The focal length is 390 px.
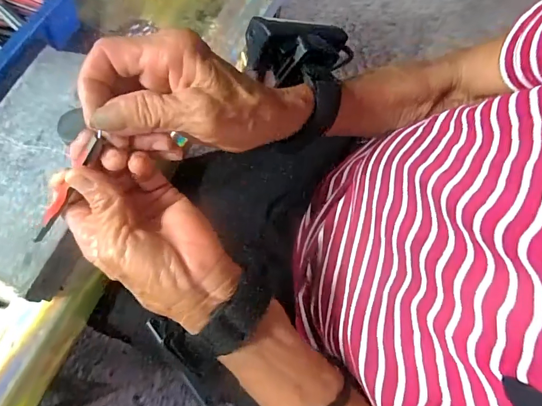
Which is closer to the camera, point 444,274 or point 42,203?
point 444,274

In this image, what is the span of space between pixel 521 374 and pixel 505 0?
1.465 metres

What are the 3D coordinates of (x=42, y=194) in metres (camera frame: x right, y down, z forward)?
(-0.214, -0.008, 0.352)

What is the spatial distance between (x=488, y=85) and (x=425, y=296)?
0.178 meters

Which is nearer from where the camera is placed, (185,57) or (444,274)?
(185,57)

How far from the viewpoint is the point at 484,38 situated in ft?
4.028

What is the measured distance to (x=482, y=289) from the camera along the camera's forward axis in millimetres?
210

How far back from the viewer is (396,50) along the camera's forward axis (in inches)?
46.77

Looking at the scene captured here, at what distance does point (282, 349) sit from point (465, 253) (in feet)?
0.387

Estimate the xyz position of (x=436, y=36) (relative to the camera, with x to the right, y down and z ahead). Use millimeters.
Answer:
(495, -506, 1218)

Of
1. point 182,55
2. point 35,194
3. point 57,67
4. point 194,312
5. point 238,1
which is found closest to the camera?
point 182,55

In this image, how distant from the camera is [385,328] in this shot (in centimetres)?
25.8

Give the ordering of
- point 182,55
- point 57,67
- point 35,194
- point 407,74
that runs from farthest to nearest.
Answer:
point 57,67 > point 35,194 > point 407,74 > point 182,55

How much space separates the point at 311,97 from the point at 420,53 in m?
1.107

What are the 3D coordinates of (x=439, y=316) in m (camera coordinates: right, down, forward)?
(0.091, 0.061, 0.226)

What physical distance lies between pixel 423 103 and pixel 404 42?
100.6 centimetres

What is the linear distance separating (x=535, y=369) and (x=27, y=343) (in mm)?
403

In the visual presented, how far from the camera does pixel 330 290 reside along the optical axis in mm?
327

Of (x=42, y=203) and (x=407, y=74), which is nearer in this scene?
(x=407, y=74)

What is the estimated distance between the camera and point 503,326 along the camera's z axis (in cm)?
19.4

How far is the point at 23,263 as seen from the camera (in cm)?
33.0

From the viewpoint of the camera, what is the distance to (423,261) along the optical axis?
248mm

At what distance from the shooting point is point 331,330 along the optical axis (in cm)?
31.3
